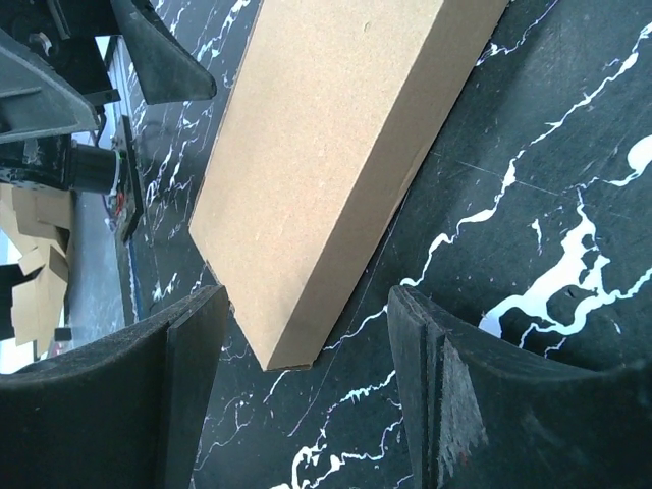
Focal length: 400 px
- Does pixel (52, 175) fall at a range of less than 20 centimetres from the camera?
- No.
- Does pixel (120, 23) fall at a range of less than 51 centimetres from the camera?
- Yes.
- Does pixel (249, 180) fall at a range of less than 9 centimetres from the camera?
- No.
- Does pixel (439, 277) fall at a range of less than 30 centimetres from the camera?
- Yes.
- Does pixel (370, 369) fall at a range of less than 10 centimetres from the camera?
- No.
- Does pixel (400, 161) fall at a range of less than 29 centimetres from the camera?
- Yes.
